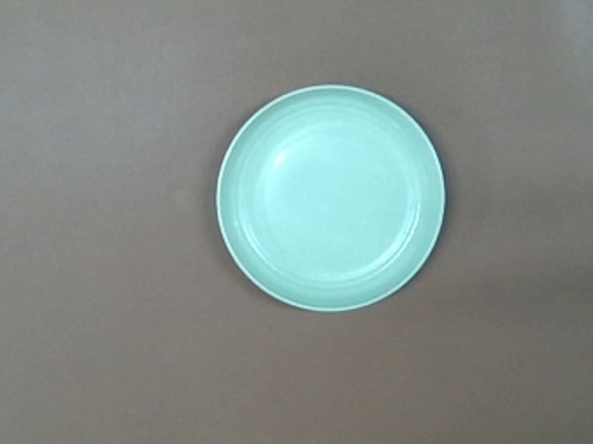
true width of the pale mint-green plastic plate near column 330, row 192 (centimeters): 19.9
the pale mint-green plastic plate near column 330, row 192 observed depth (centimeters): 61.7
